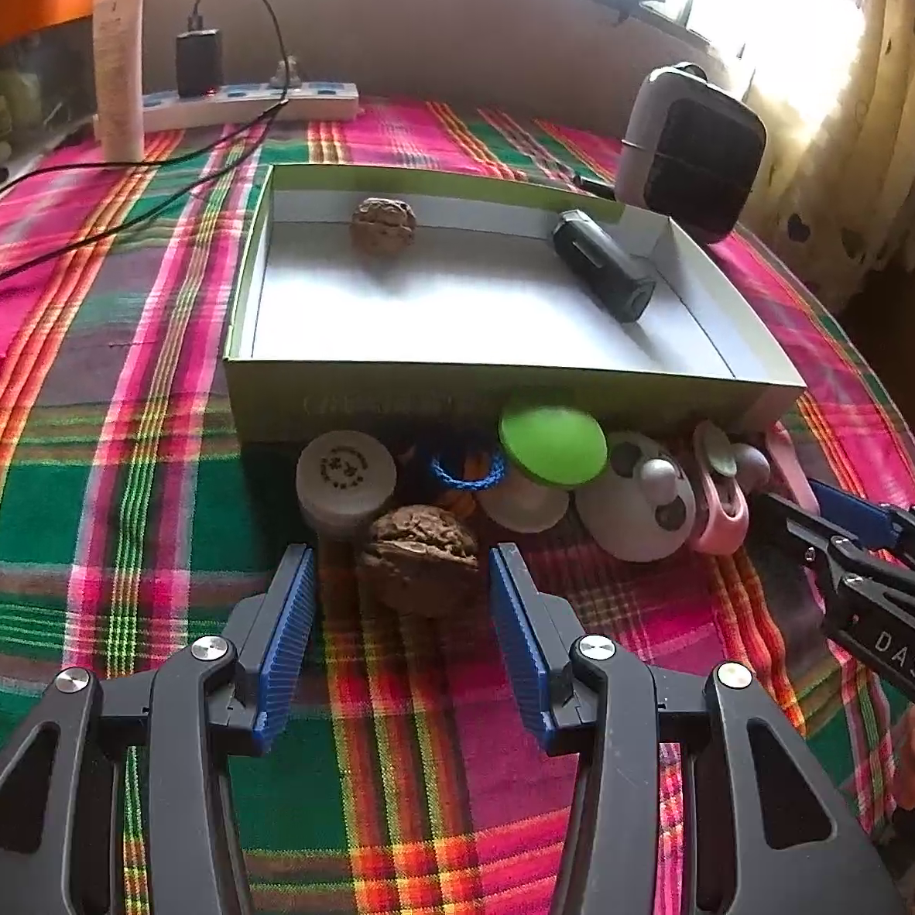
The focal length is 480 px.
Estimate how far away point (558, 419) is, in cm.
13.2
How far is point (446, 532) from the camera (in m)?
0.11
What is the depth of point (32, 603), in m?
0.10
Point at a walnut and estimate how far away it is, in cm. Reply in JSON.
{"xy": [420, 556], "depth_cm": 11.0}
